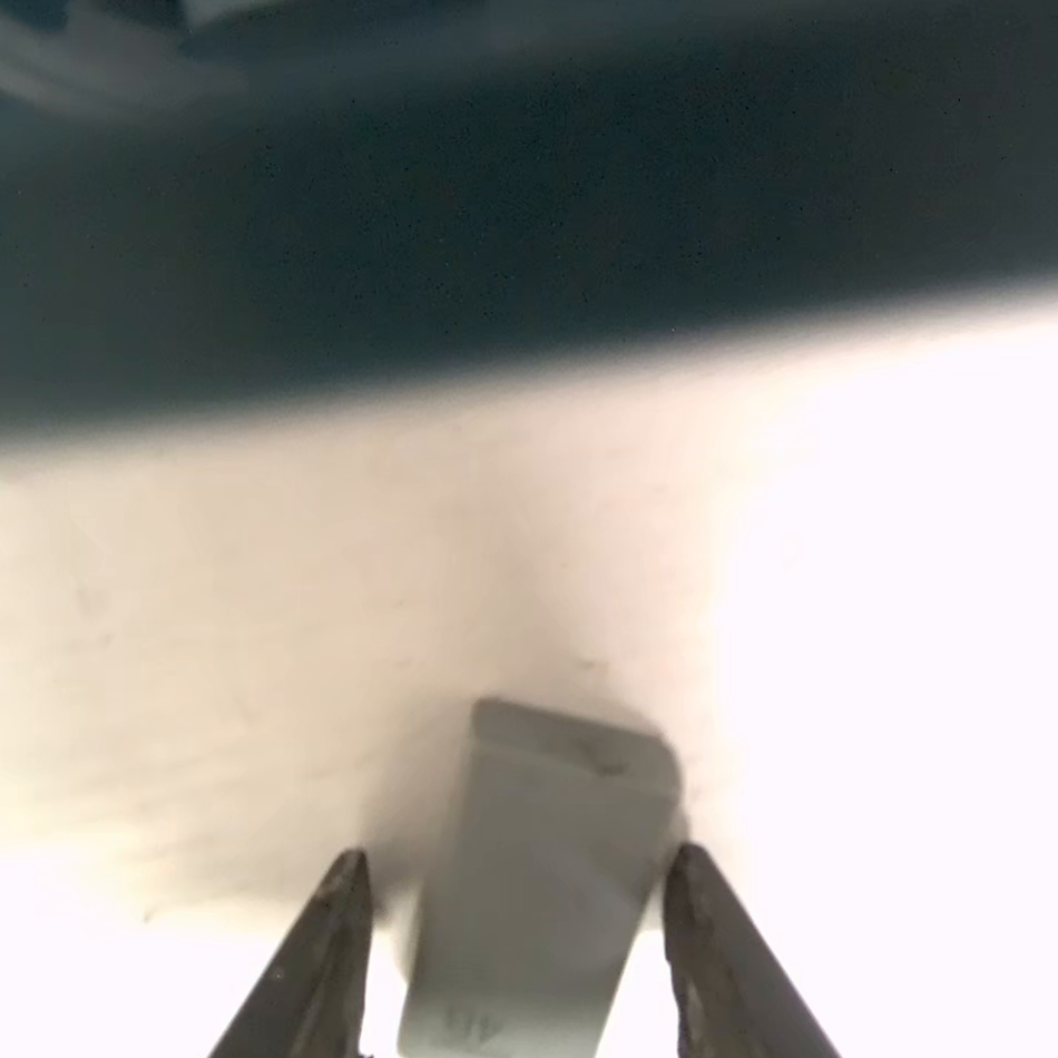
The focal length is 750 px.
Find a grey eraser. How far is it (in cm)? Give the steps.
Position in the image: (537, 889)
Opposite edges: (432, 870), (637, 928)
Span in the image = sqrt((637 - 432)**2 + (928 - 870)**2) = 213 px
Real span ~ 2.3 cm
Depth = focal length * real span / span in the image = 750 * 2.3 / 213 = 8.1 cm
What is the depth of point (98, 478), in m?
0.078
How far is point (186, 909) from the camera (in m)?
0.093
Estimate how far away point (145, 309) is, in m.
0.073
